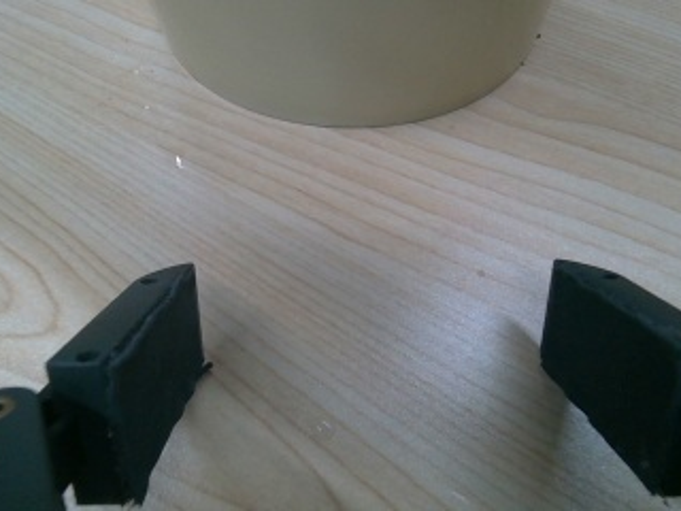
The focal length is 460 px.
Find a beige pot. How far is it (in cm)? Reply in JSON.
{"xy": [328, 62], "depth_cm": 11.8}
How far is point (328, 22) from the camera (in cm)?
10.8
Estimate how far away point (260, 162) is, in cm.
13.0
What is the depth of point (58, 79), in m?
0.147
